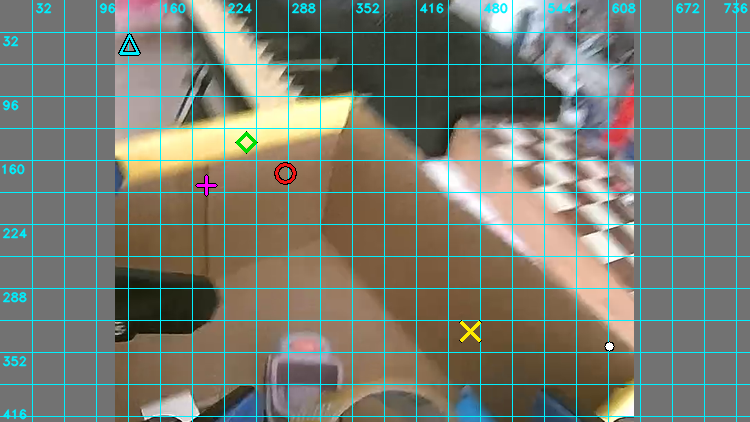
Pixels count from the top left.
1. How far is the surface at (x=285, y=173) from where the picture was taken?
Approximately 0.323 metres.
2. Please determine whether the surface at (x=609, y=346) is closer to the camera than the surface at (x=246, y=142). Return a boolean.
True
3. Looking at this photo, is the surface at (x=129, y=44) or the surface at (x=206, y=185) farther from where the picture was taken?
The surface at (x=129, y=44).
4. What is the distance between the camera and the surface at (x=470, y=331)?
Approximately 0.277 metres.
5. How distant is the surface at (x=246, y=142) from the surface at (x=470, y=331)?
Approximately 0.165 metres.
